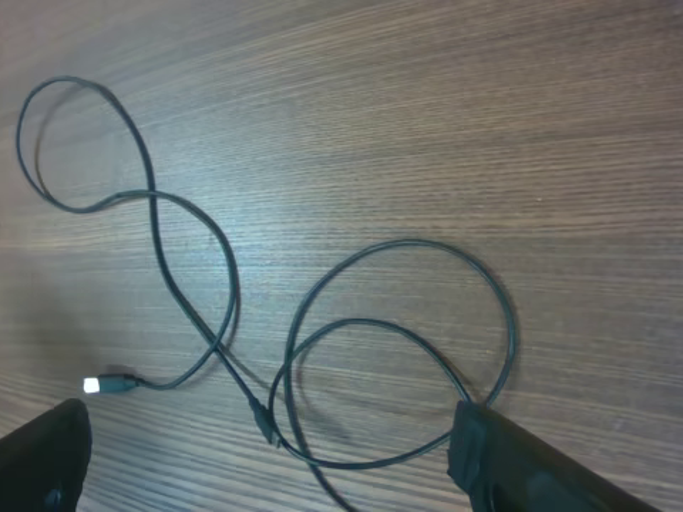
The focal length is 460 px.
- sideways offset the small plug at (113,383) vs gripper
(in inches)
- 5.3 in to the left.
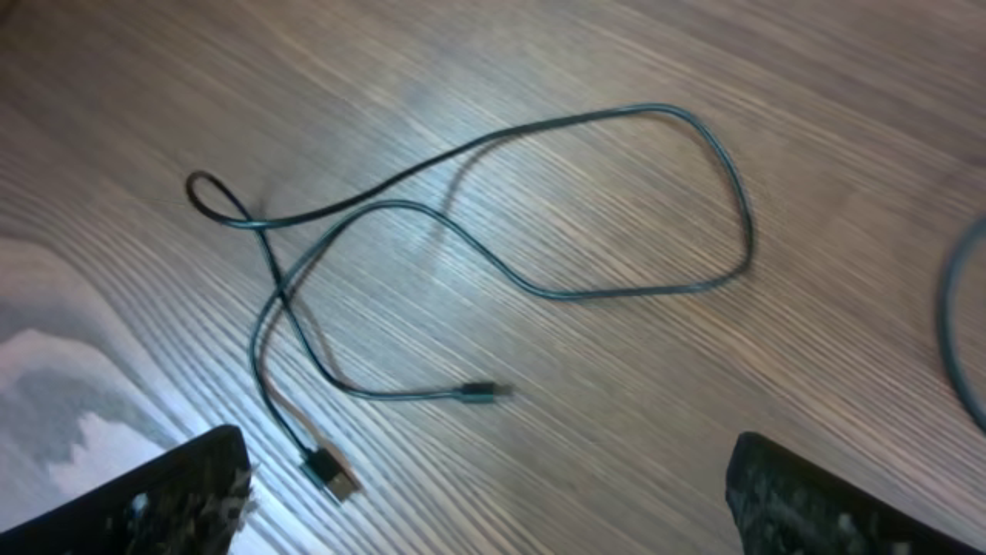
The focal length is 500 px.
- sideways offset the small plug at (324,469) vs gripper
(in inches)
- 3.4 in to the left.
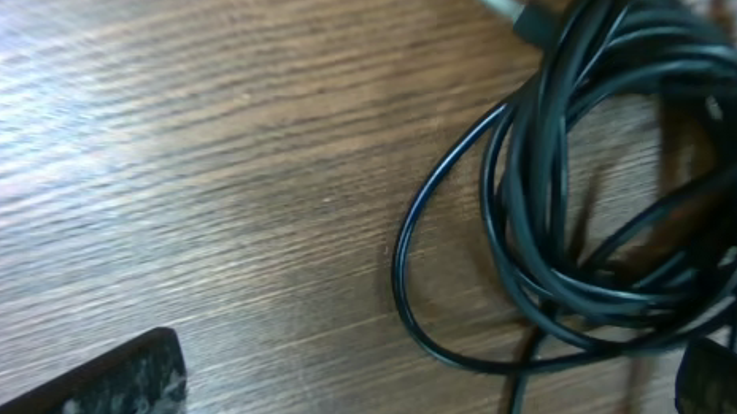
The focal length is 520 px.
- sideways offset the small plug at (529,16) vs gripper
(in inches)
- 0.9 in to the right.
